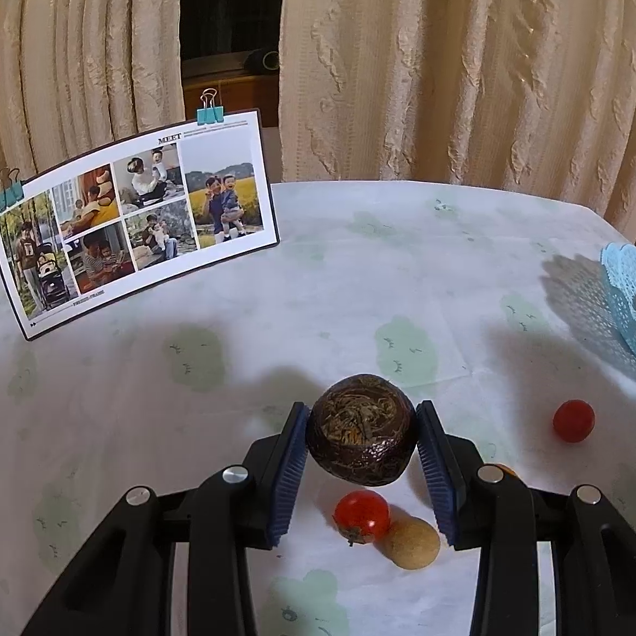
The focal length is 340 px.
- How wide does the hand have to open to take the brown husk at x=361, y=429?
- 37 mm
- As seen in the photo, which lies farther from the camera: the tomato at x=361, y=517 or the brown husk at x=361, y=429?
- the tomato
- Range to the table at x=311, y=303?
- 270 mm
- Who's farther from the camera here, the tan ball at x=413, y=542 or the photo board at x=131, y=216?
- the photo board
